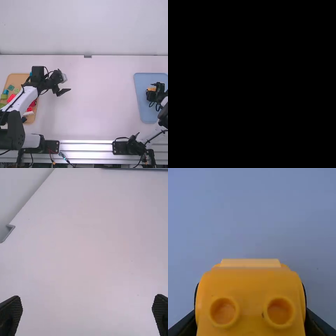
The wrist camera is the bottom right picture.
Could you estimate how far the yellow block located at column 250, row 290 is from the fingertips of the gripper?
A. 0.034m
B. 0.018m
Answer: A.
